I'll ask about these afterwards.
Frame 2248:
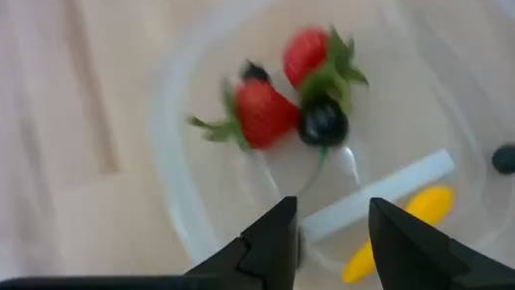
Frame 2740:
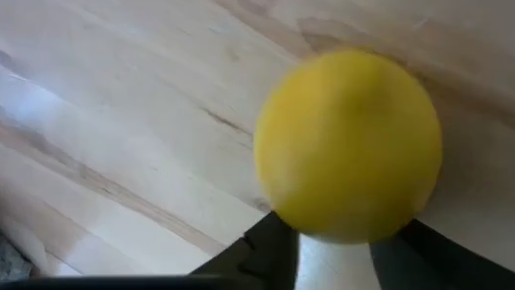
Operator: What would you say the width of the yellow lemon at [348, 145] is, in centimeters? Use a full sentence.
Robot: To fit around the yellow lemon at [348, 145], the fingers should spread 4.8cm.
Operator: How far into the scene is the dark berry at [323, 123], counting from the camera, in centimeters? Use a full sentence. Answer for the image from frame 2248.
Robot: Measured from the camera, the dark berry at [323, 123] is 14.9cm away.
